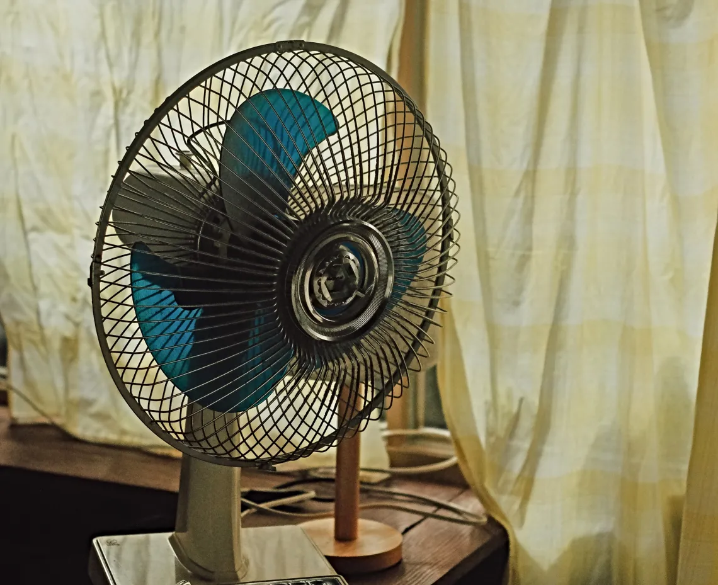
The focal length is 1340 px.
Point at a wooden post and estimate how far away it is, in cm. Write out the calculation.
Pixel: (347, 478)
Edge pixels: (345, 539), (347, 386)
Size in the image = √((347 - 345)² + (539 - 386)²) = 153 px
True size ≈ 15.8 cm
Depth = focal length · true size / size in the image = 1340 · 15.8 / 153 = 138.4 cm
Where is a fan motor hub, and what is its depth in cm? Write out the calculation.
Pixel: (342, 281)
Edge pixels: (317, 339), (366, 222)
Size in the image = √((366 - 317)² + (339 - 222)²) = 127 px
True size ≈ 10.5 cm
Depth = focal length · true size / size in the image = 1340 · 10.5 / 127 = 110.8 cm
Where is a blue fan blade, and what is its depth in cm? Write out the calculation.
Pixel: (205, 341)
Edge pixels: (130, 265), (266, 395)
Size in the image = √((266 - 130)² + (395 - 265)²) = 188 px
True size ≈ 15.5 cm
Depth = focal length · true size / size in the image = 1340 · 15.5 / 188 = 110.5 cm
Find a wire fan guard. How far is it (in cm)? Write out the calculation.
Pixel: (274, 254)
Edge pixels: (203, 458), (343, 53)
Size in the image = √((343 - 203)² + (458 - 53)²) = 429 px
True size ≈ 35.6 cm
Depth = focal length · true size / size in the image = 1340 · 35.6 / 429 = 111.2 cm
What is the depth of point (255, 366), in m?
1.094
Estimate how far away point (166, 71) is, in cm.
161.6
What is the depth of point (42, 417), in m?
1.780
